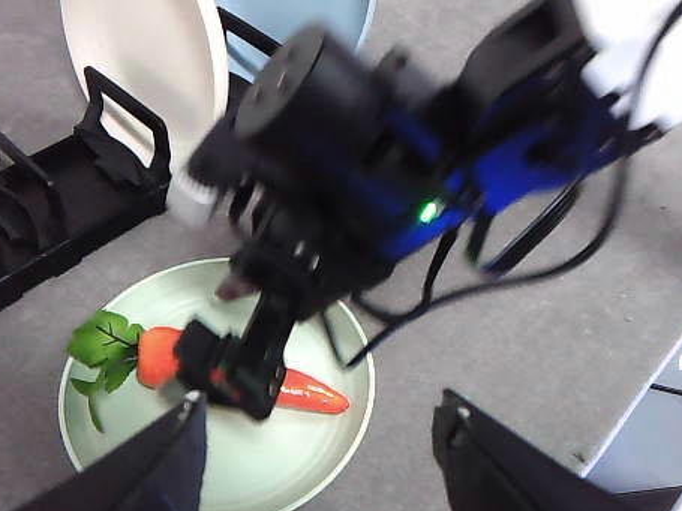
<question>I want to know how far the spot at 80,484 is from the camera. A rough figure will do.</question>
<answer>92 millimetres</answer>
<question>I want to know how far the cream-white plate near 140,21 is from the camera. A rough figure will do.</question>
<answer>553 millimetres</answer>
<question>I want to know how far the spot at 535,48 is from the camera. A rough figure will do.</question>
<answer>258 millimetres</answer>
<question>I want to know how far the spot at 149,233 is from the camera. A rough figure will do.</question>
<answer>552 millimetres</answer>
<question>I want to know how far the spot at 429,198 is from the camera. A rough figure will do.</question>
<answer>291 millimetres</answer>
